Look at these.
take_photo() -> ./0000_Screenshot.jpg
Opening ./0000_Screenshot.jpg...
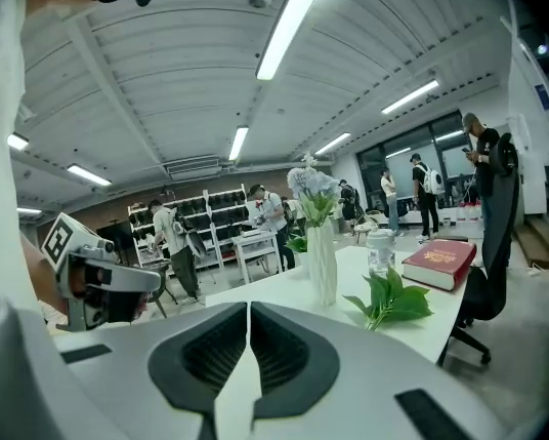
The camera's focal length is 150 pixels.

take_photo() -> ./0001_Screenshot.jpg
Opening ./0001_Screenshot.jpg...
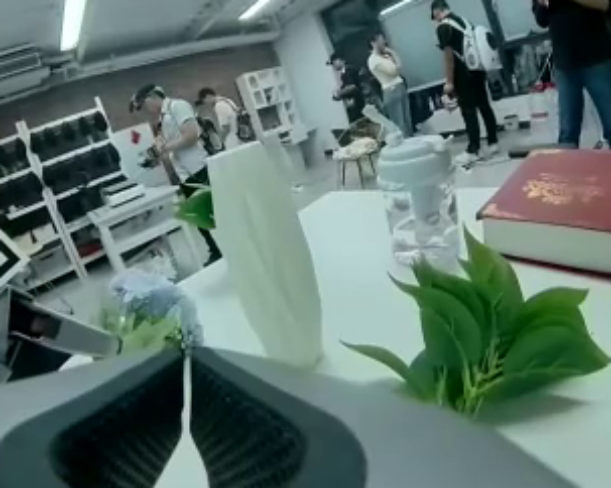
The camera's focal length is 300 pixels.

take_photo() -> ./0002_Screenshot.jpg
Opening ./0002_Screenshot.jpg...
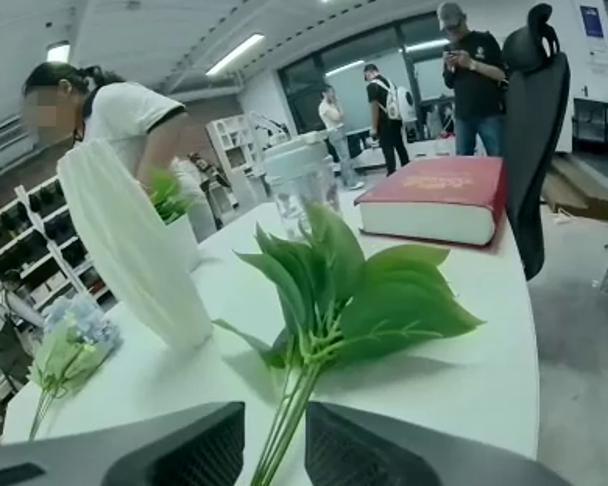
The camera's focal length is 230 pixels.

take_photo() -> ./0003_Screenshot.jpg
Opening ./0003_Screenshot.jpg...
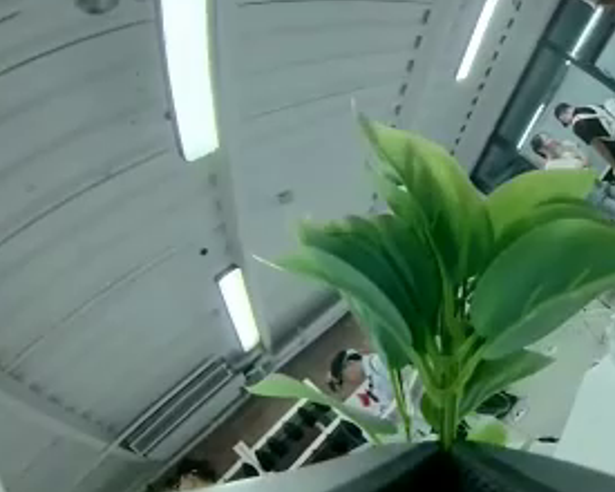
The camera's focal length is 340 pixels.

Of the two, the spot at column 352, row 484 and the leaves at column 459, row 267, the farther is the leaves at column 459, row 267.
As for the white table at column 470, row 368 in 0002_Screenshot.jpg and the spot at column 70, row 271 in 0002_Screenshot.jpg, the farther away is the spot at column 70, row 271 in 0002_Screenshot.jpg.
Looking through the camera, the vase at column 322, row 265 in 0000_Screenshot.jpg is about 1.2 ft away.
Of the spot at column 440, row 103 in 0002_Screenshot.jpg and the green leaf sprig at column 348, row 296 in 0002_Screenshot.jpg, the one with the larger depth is the spot at column 440, row 103 in 0002_Screenshot.jpg.
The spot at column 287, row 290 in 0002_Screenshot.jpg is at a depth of 0.5 ft.
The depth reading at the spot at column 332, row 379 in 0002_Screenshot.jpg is 0.5 ft.
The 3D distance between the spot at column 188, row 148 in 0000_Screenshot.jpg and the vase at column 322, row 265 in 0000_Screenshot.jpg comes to 12.4 ft.
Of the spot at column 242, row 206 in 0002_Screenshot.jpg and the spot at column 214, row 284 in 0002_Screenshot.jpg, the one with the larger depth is the spot at column 242, row 206 in 0002_Screenshot.jpg.
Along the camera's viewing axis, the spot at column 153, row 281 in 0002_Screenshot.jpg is 0.6 ft out.
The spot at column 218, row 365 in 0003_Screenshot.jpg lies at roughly 12.6 ft from the camera.
